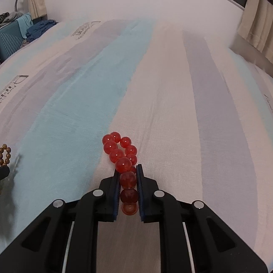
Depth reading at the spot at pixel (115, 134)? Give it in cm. roughly 14.3 centimeters
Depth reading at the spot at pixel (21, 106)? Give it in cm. roughly 19.7 centimeters
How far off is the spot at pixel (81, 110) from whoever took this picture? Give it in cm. roughly 20.7 centimeters
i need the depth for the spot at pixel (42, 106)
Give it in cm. roughly 20.3 centimeters
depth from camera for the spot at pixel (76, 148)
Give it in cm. roughly 16.9 centimeters
